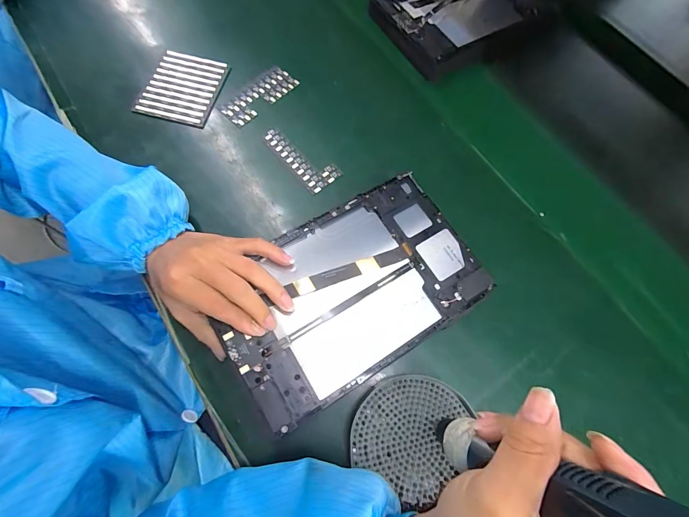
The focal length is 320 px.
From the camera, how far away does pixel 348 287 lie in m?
0.304

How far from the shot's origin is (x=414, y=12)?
442 millimetres

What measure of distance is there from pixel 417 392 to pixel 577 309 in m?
0.190

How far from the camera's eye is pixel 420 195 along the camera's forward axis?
0.336m

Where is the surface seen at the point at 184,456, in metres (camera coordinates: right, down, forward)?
(-0.196, 0.243, 0.395)

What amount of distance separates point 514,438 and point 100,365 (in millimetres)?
329

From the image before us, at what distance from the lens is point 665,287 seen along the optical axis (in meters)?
0.351

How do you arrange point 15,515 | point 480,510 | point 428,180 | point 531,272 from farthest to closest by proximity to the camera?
point 428,180 > point 531,272 > point 15,515 > point 480,510

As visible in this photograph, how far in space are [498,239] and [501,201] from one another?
44 millimetres

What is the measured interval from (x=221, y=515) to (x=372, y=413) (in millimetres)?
139

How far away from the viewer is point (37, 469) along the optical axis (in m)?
0.196

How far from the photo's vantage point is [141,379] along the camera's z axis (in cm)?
33.6

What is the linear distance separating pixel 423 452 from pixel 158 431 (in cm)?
28.4

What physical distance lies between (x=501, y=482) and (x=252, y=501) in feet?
0.624

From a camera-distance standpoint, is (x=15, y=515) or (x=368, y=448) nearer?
(x=15, y=515)

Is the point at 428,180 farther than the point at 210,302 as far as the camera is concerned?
Yes

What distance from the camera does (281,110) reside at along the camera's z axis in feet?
1.308

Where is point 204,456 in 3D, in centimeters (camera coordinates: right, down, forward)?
(-17.8, 25.1, 40.9)

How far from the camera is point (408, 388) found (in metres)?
0.294

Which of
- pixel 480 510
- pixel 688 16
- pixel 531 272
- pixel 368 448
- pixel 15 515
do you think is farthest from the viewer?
pixel 688 16

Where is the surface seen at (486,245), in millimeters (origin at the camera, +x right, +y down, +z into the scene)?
(156, -14, 354)

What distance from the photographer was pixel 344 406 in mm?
289
